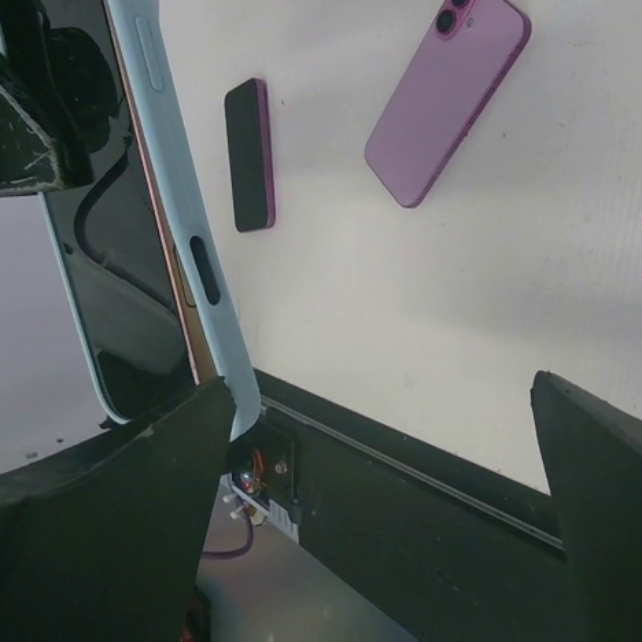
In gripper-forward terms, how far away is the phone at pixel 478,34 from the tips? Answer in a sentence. Ignoring sideways offset, the phone at pixel 478,34 is ahead of the fingertips along the gripper's pointing direction by 26.4 centimetres.
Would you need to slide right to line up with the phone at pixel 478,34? yes
